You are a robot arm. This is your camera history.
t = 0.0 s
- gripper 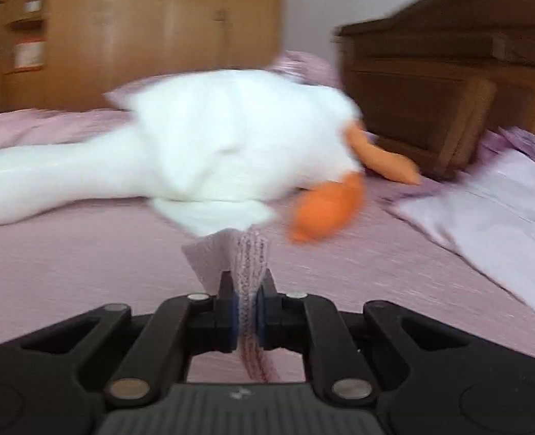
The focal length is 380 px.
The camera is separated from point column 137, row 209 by 25.2 in.
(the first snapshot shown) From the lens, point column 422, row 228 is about 24.3 in away.
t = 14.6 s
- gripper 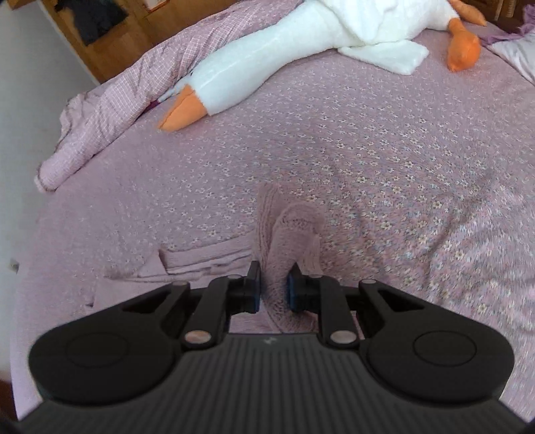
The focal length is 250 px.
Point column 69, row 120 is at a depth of 32.7 in.
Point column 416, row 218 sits 9.8 in from the camera.
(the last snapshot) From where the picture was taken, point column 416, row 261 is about 8.7 in away.
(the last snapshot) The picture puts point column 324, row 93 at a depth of 16.7 in.
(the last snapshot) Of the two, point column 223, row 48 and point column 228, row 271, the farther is point column 223, row 48.
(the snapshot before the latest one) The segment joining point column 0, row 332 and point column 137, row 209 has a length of 14.8 in.
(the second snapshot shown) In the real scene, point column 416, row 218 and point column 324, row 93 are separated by 11.5 in, point to point.
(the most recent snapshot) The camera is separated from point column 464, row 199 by 9.4 in.
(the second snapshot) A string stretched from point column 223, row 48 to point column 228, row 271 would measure 17.3 in.
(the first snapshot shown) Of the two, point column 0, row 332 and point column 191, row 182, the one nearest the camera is point column 0, row 332.
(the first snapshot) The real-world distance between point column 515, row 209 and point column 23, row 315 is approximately 28.7 in.
